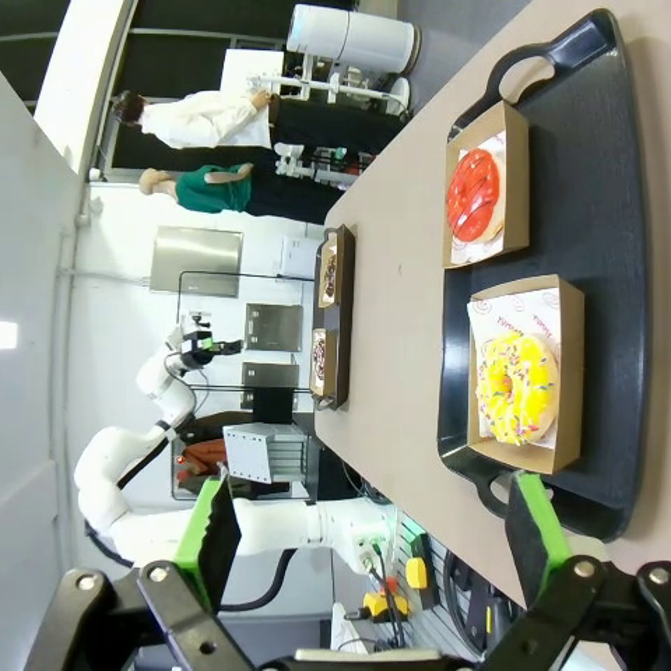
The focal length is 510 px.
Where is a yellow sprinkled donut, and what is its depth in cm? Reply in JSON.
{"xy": [517, 394], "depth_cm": 38.8}
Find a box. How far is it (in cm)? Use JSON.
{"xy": [502, 119], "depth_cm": 41.7}
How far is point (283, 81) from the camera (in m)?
2.90
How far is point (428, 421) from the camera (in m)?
0.64
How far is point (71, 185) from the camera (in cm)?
398.1
